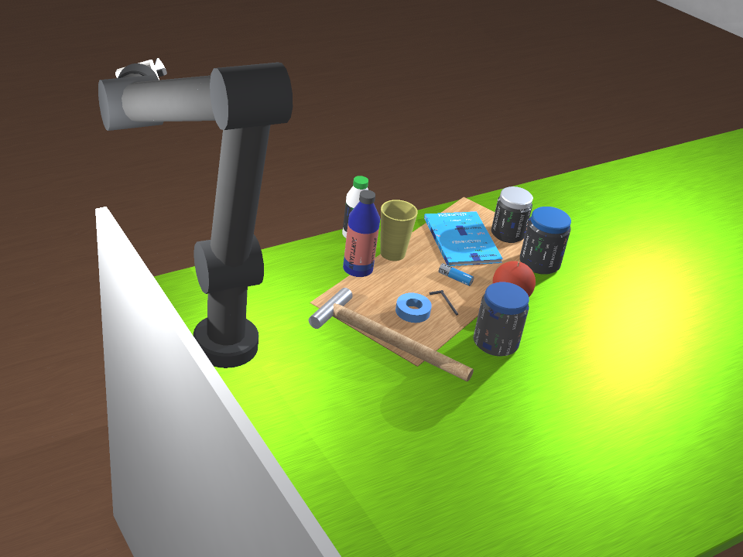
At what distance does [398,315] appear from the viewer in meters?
1.984

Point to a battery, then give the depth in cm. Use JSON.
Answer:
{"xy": [456, 275], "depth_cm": 208.3}

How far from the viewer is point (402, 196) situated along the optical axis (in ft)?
11.631

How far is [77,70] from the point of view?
157.17 inches

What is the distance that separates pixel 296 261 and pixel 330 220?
130.1 centimetres

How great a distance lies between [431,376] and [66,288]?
4.844ft

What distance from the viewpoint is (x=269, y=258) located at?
2087 mm

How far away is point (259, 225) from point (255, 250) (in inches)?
63.08

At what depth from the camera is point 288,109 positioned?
1.478 metres

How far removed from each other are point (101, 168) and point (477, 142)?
4.466ft

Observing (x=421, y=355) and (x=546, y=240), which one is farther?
(x=546, y=240)

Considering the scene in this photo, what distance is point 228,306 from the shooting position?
176.6 centimetres

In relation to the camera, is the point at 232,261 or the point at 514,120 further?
the point at 514,120

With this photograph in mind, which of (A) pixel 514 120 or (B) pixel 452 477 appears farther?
(A) pixel 514 120

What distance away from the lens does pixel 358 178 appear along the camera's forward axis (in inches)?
83.14

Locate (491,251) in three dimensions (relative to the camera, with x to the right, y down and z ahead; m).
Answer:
(0.247, -0.055, 2.170)

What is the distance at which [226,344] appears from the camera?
5.963 ft

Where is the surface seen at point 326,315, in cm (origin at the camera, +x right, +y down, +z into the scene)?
(-8.3, 6.8, 193.1)
